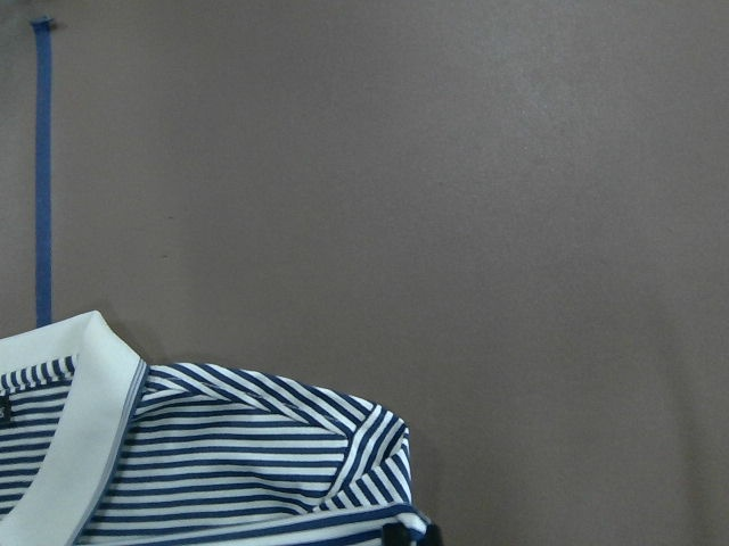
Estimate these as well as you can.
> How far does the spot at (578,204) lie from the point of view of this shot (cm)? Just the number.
25.1
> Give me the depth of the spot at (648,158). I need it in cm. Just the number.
24.8
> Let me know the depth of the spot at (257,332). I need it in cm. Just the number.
26.7
